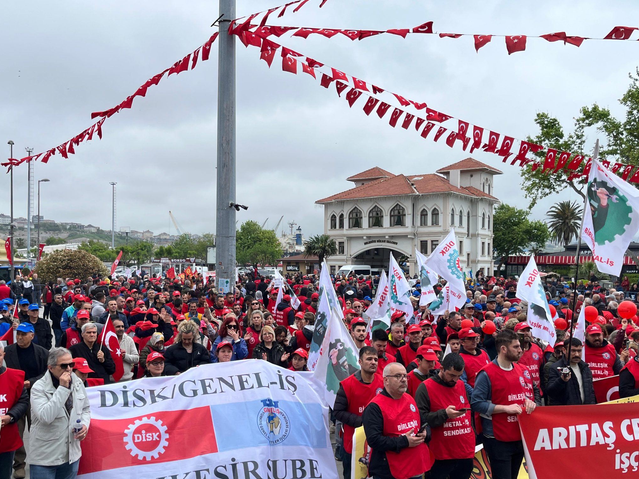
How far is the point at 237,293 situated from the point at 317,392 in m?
9.66

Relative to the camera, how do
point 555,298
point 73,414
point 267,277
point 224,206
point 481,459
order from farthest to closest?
point 267,277 > point 555,298 > point 224,206 > point 481,459 > point 73,414

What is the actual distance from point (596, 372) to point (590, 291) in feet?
67.9

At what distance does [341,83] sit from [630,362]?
22.5 feet

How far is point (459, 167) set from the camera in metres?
73.1

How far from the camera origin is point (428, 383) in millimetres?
4877

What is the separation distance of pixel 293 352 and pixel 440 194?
56148 millimetres

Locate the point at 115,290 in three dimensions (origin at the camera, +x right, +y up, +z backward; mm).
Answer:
(-6011, -1495, -17147)

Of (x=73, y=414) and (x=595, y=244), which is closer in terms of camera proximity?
(x=73, y=414)

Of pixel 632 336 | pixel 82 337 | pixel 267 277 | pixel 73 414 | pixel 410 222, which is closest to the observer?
pixel 73 414

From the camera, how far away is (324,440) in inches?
229

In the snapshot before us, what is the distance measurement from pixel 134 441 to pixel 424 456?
2.56 meters

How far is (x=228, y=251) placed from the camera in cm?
1363

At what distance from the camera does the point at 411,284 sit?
27.0m

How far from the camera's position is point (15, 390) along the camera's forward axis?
5.09m

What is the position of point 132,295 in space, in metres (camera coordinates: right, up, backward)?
(-5.11, -1.53, -15.89)

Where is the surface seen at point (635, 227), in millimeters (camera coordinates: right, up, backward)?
(3243, 117, -6062)

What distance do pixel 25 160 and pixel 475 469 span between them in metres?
12.5

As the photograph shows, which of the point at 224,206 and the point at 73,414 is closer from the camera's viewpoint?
the point at 73,414

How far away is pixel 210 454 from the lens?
5314mm

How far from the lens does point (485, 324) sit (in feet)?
28.3

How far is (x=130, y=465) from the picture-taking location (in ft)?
16.6

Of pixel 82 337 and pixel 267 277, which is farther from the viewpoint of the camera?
pixel 267 277
